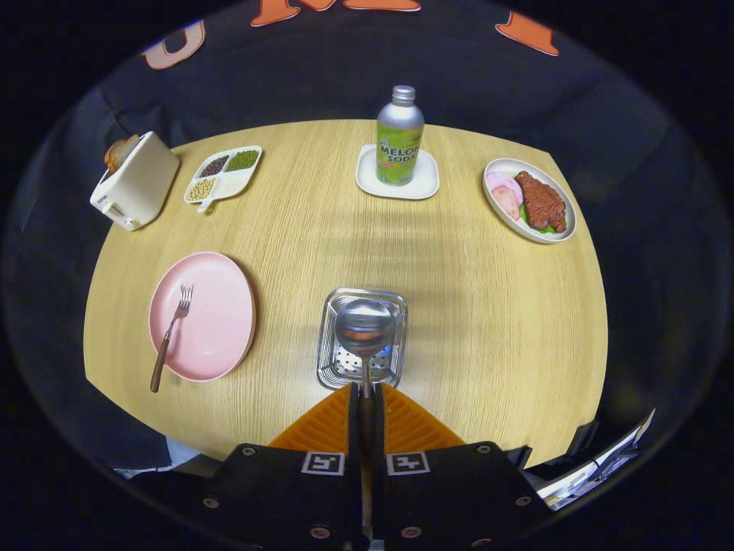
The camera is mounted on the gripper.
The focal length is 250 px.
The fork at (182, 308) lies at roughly 310 millimeters from the camera.
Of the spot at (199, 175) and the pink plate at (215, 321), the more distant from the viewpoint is the spot at (199, 175).
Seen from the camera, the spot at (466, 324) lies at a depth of 299 millimeters.
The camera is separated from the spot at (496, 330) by 294 millimeters.
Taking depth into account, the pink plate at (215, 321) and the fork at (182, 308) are 73 millimeters apart.
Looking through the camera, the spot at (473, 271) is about 326 millimeters away.
